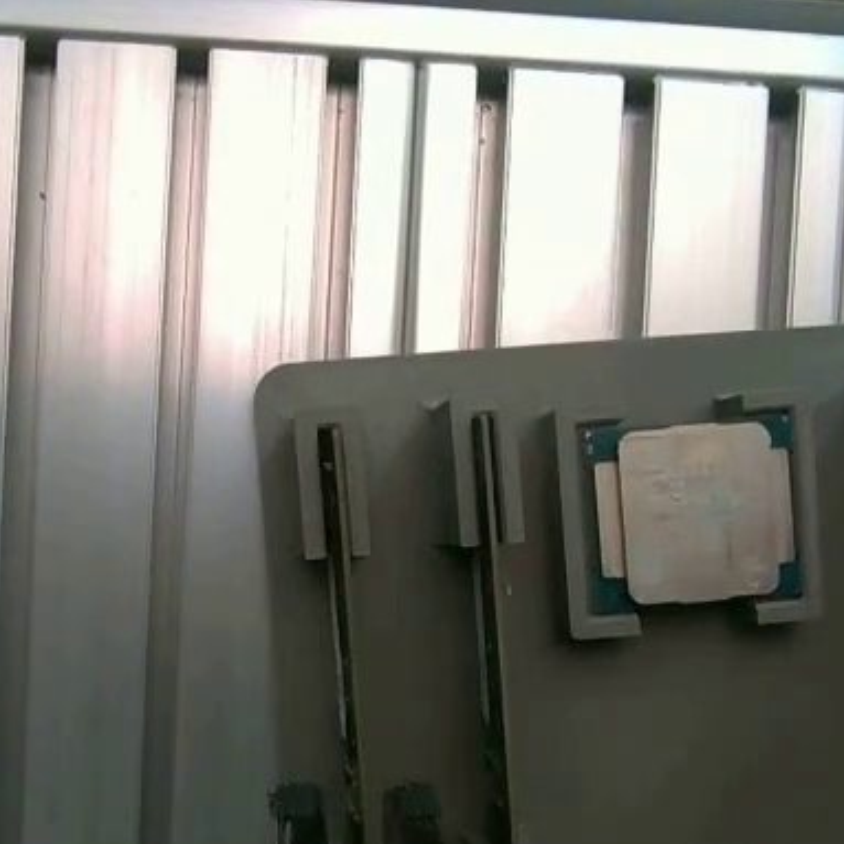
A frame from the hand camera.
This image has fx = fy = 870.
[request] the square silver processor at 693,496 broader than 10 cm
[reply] no
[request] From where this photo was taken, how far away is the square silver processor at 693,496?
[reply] 21.1 cm
